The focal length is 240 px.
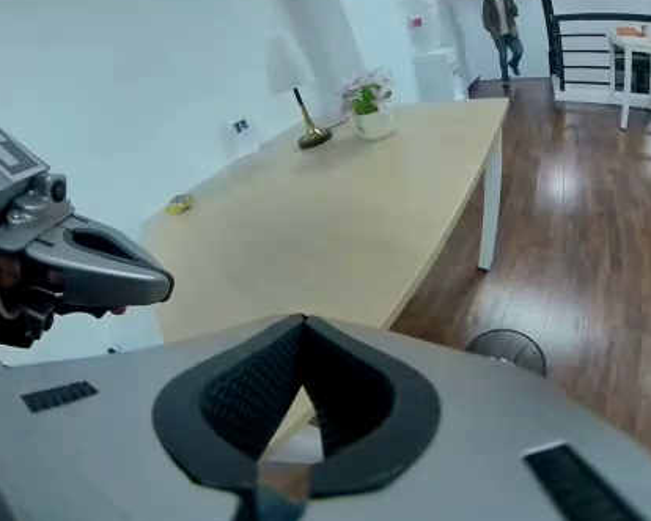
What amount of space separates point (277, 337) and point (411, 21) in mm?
2082

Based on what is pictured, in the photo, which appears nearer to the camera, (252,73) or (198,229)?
(198,229)

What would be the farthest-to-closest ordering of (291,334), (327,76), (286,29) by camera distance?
(327,76)
(286,29)
(291,334)

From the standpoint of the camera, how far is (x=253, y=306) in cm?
33.8

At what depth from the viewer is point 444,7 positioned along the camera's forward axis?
6.143 feet

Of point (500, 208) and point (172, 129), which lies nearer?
point (172, 129)

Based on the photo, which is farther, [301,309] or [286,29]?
[286,29]

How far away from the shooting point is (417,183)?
15.97 inches

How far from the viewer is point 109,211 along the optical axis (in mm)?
733

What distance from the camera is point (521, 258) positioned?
0.983 metres

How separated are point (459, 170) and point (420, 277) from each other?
0.240 meters

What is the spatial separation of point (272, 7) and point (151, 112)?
85.9cm

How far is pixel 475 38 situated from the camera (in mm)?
2472

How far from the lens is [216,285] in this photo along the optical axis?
0.398m

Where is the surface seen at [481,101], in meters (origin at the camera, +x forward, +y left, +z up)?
(0.558, -0.506, 0.462)

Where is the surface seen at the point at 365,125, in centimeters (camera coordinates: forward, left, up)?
(58.9, -12.0, 37.4)

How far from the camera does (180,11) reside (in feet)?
1.768

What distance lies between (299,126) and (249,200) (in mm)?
682

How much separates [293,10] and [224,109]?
74.7 cm

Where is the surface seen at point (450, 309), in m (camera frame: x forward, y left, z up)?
(0.987, -0.532, -0.225)

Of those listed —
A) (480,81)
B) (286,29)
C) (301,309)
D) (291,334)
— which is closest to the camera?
(291,334)

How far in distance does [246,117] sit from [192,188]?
0.431 m

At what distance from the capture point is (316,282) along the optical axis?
0.333m
